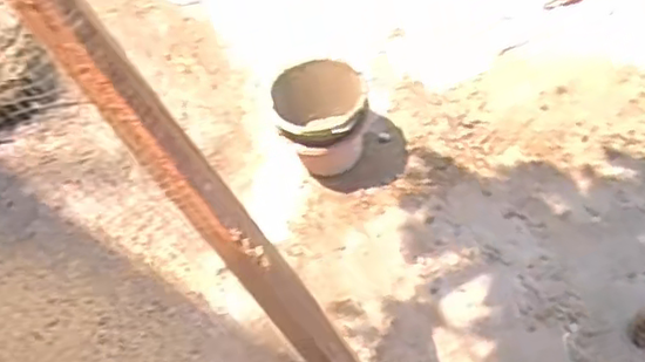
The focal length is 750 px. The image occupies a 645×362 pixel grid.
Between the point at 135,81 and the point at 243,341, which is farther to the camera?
the point at 243,341

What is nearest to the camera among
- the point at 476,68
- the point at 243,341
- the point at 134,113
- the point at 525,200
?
the point at 134,113

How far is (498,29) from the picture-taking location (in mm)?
1999

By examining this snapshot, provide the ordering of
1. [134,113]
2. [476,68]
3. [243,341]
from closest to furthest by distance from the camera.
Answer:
1. [134,113]
2. [243,341]
3. [476,68]

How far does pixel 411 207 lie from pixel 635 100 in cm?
62.0

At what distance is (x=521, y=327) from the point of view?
4.924ft

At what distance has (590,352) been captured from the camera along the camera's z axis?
1456 mm

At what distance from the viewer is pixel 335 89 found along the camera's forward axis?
1.698 metres

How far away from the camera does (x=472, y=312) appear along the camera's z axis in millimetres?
1531

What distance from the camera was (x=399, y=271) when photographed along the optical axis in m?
1.611

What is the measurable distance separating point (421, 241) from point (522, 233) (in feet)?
0.729

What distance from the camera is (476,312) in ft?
5.029

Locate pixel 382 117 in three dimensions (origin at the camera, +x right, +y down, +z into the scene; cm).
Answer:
(15.1, -15.8, 187.3)

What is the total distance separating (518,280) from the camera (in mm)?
1566

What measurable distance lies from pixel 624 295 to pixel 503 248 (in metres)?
0.260

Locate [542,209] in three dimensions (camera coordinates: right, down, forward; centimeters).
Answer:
(49.6, 6.4, 168.4)

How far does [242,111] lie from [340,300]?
0.615 m

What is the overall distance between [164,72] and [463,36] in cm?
81.2

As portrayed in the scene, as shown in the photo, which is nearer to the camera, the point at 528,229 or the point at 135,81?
the point at 135,81

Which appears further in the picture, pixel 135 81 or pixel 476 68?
pixel 476 68

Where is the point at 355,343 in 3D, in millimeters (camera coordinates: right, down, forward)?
(68, 331, 1513)

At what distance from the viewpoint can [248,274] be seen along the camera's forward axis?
3.202ft

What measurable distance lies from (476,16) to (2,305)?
54.38 inches
